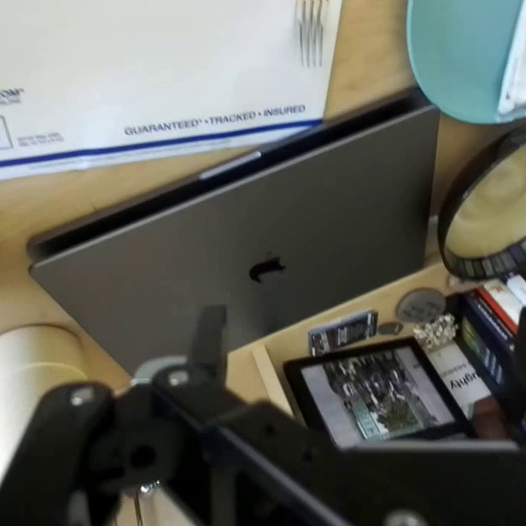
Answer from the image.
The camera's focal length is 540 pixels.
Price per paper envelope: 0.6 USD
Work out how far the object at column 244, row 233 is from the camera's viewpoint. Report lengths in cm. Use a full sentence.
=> From the lens, the object at column 244, row 233 is about 49.3 cm away.
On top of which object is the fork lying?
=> On the white mailing envelope
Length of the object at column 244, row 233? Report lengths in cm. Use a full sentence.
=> At full length, the object at column 244, row 233 measures close to 36.8 cm.
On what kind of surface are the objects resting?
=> Most of the objects rest on a light wooden surface.
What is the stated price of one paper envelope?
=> The stated price of one paper envelope is 0.6 USD.
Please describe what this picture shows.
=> A black robotic gripper is held above a light wooden surface with a slightly open grey laptop, a white mailing envelope, a fork, a teal dish and an open compartment holding a framed picture and other small items.
